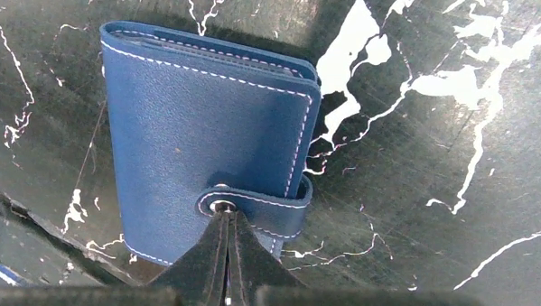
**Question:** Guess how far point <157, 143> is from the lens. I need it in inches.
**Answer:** around 5.5in

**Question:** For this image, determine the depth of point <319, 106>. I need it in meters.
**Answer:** around 0.122m

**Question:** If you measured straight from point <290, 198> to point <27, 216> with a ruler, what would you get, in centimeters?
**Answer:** around 19.9cm

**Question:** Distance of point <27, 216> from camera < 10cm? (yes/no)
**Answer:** no

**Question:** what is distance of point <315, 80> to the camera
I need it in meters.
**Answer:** around 0.126m

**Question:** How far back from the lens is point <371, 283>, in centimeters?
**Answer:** around 17.2cm

